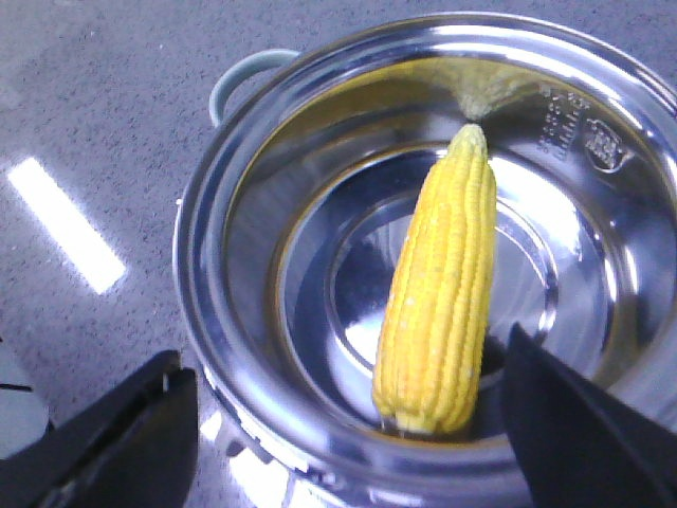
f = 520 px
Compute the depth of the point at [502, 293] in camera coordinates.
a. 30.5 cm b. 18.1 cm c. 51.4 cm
a. 30.5 cm
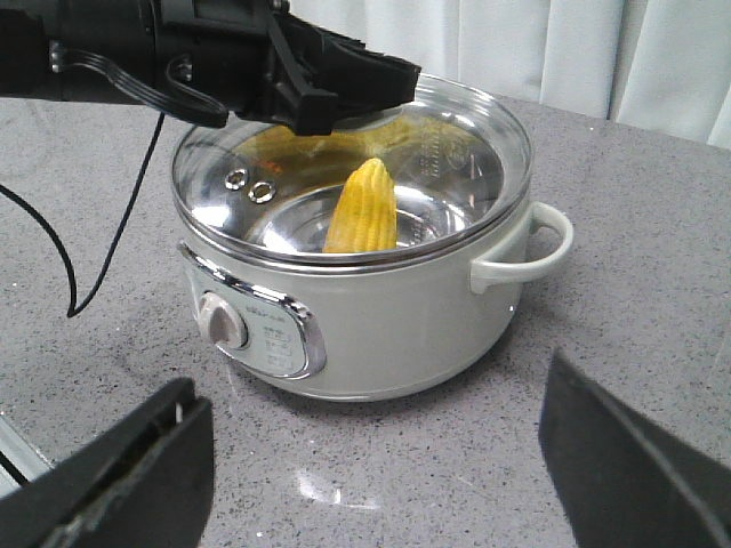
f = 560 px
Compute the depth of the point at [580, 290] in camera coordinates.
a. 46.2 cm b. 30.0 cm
a. 46.2 cm
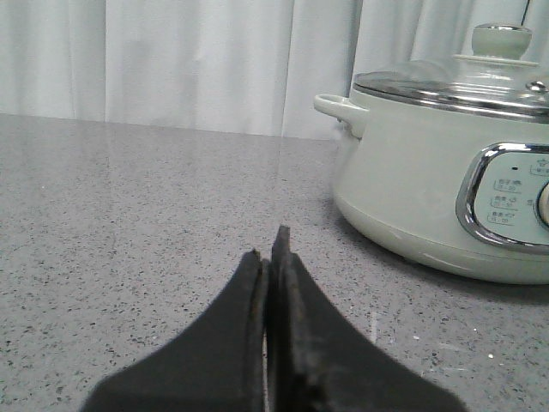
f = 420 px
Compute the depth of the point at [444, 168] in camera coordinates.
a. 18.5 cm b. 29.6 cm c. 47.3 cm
b. 29.6 cm
